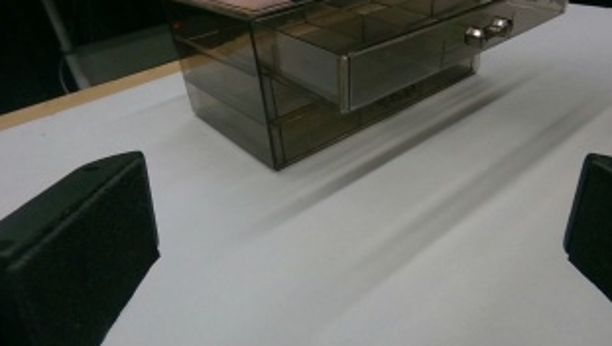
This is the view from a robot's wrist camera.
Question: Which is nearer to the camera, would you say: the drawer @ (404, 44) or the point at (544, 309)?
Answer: The point at (544, 309), I think.

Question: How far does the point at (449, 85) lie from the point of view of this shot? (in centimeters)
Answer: Somewhere near 39.2 centimeters.

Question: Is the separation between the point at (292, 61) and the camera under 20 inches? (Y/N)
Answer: Y

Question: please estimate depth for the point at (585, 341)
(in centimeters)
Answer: Around 17.0 centimeters.

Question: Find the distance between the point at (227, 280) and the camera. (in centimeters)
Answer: I'd estimate 22.3 centimeters.

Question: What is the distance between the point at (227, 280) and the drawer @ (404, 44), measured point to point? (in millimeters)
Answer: Somewhere around 153 millimeters.

